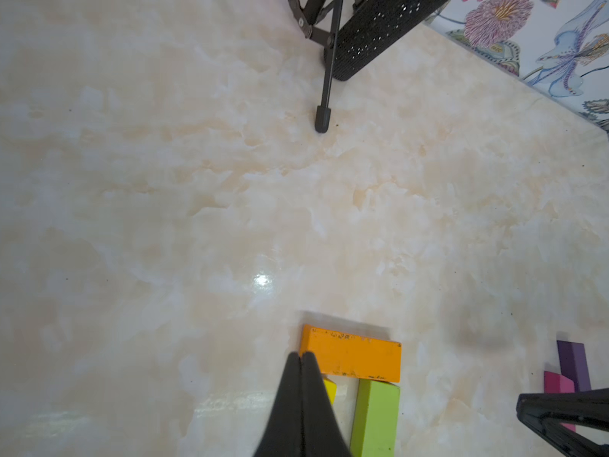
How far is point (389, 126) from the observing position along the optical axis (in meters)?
0.283

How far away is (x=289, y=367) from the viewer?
3.36 inches

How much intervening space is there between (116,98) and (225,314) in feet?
0.529

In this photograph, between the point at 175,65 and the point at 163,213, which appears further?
the point at 175,65

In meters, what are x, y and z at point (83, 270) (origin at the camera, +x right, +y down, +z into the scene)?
(-0.133, 0.023, 0.153)

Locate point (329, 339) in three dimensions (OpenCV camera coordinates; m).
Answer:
(0.018, 0.077, 0.192)

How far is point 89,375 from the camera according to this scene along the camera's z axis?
0.145 m

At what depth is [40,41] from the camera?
0.165 meters

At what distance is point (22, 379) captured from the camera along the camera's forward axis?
5.28 inches

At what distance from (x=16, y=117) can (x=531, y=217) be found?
0.542 metres

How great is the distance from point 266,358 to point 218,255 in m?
0.077

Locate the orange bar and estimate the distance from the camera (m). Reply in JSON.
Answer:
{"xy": [356, 355], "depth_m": 0.199}

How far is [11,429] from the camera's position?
130mm

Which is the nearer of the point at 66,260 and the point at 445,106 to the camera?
the point at 66,260

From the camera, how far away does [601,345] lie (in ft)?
1.218

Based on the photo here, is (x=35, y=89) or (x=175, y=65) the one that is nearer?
(x=35, y=89)

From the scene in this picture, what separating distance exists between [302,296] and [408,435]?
0.477 ft

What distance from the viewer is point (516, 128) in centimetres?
39.6
